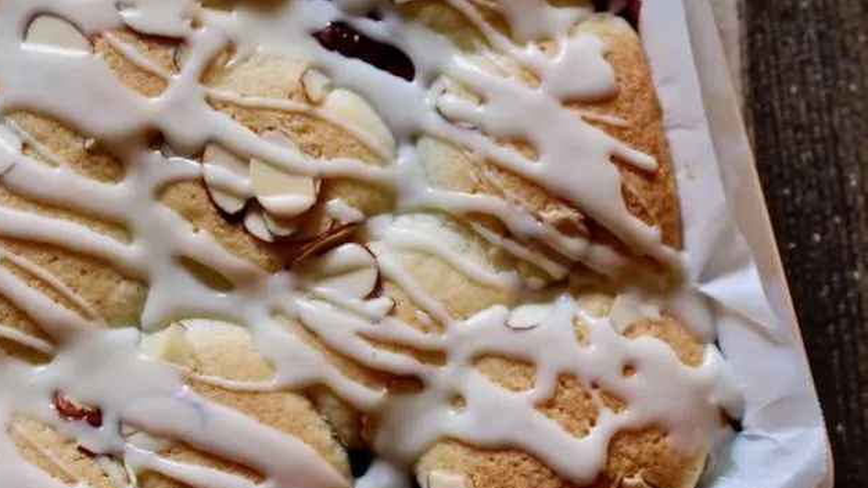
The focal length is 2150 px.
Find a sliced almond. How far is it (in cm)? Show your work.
Position in the image: (282, 182)
Edge pixels: (266, 136), (296, 216)
Apparent size = √((296 − 266)² + (216 − 136)²) = 85 px
Actual size ≈ 1.6 cm
Distance from the camera = focal length × actual size ÷ apparent size = 2150 × 1.6 ÷ 85 = 40.5 cm
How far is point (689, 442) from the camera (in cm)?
40.0
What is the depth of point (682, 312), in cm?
40.8
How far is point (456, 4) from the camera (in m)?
0.406
